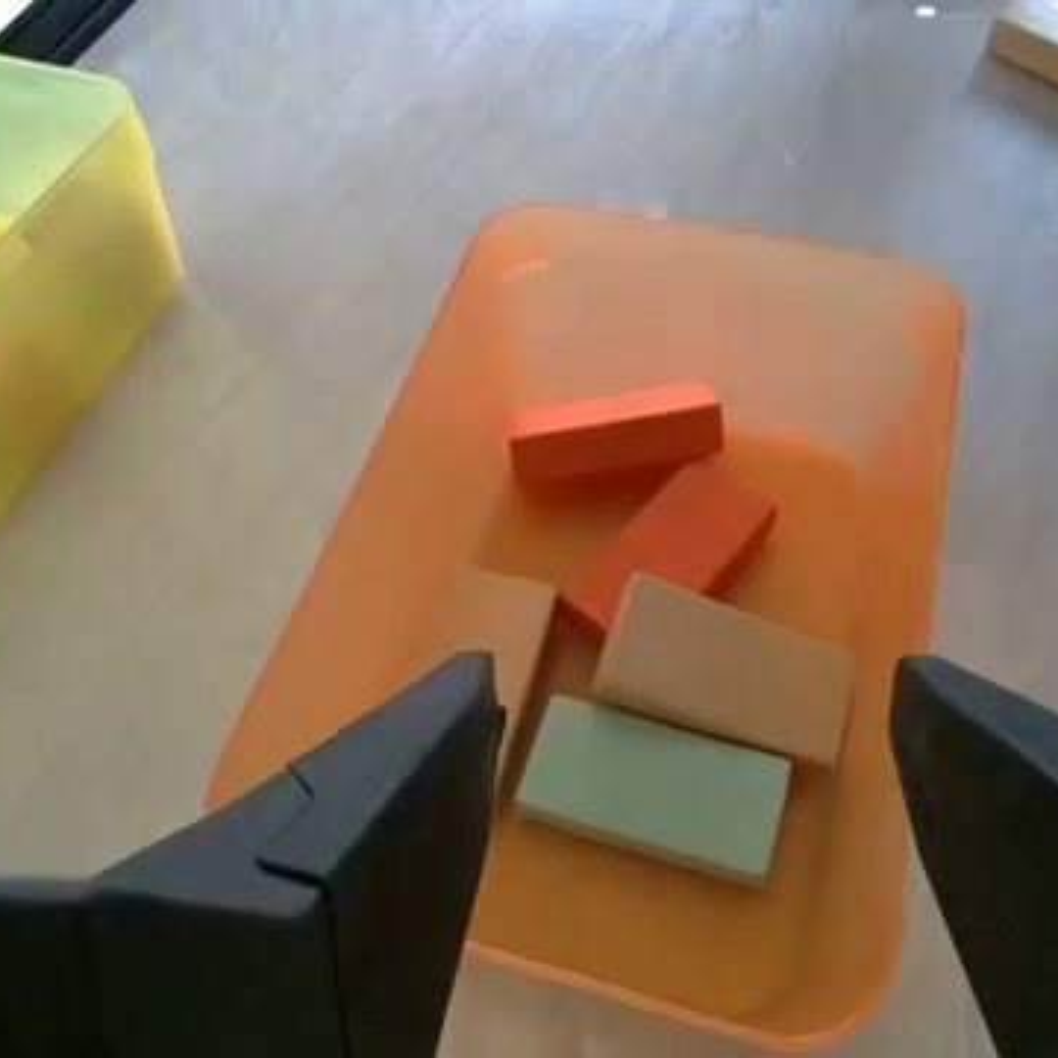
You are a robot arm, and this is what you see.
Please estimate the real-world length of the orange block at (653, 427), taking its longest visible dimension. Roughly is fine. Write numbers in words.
Two inches.
